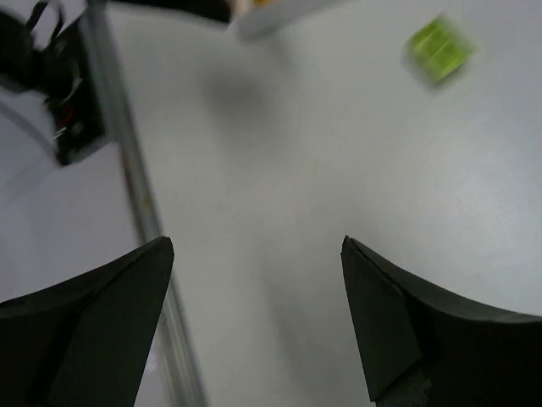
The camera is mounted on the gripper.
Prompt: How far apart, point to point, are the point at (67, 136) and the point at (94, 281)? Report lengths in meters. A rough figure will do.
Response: Approx. 0.50 m.

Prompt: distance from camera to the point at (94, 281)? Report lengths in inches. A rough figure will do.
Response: Approx. 4 in.

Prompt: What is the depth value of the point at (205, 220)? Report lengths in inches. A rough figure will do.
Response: Approx. 16 in.

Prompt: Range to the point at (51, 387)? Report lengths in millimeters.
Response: Approx. 69 mm.

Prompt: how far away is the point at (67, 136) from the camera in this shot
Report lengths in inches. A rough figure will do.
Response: Approx. 20 in.

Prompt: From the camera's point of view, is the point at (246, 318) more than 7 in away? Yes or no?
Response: Yes.

